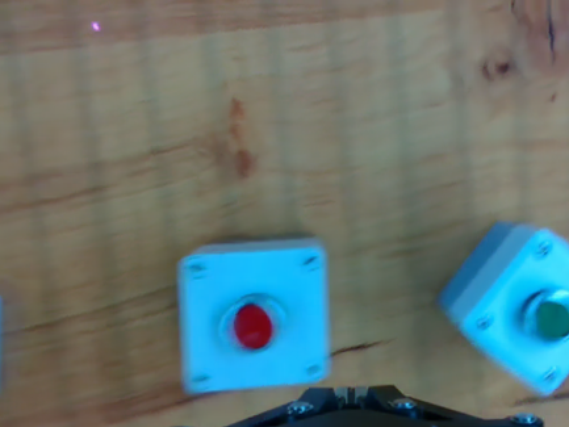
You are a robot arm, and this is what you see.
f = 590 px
Can you estimate how wide the small red button near x=252, y=322 actually is? 20 millimeters
What's the distance to the small red button near x=252, y=322 from the camera position? 307 millimeters
